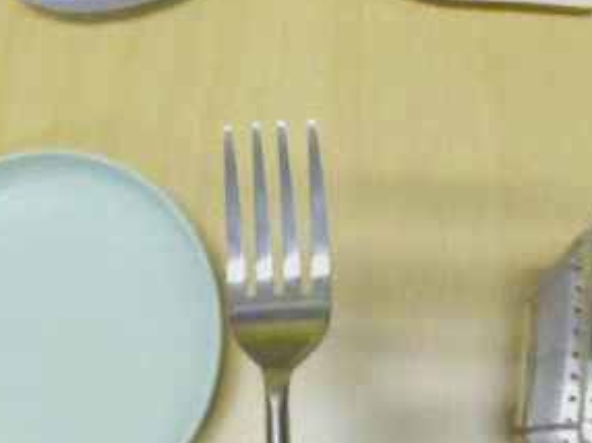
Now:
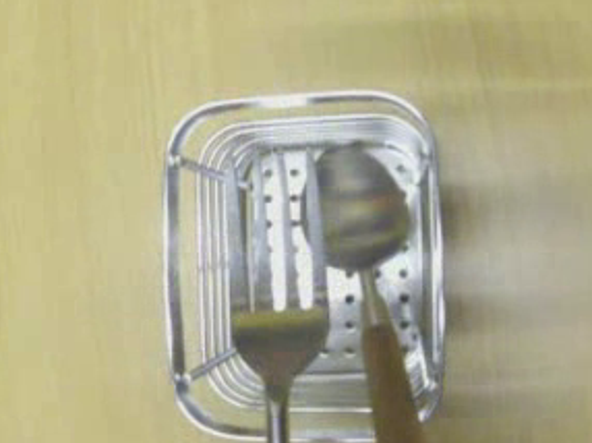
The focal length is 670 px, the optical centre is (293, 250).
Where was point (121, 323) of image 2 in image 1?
[381, 410]
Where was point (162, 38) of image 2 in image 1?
[452, 154]
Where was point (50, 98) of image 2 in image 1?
[335, 187]
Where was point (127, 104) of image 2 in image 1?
[416, 207]
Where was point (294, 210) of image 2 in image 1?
[566, 321]
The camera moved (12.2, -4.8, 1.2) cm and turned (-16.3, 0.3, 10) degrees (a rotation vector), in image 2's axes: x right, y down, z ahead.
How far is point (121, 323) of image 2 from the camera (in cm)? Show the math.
Match in image 1: (381, 410)
Lens distortion: too large to triangulate
Depth by eye ≈ 29.0 cm
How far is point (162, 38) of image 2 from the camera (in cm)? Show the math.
Match in image 1: (452, 154)
Lens distortion: too large to triangulate
Depth by eye ≈ 29.0 cm
